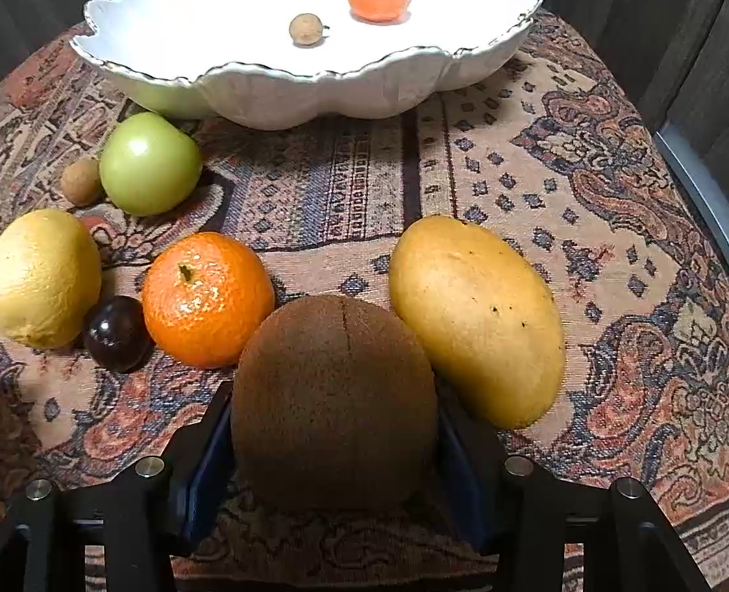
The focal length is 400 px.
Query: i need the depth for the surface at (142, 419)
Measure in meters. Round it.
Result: around 0.13 meters
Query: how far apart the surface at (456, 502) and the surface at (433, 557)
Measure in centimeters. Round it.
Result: around 5 centimeters
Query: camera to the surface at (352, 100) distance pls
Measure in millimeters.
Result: around 145 millimeters
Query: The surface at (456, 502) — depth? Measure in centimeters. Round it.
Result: around 8 centimeters
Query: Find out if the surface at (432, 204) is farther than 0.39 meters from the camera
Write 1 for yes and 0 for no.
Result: 0
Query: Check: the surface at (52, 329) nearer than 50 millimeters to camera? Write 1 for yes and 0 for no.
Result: 0
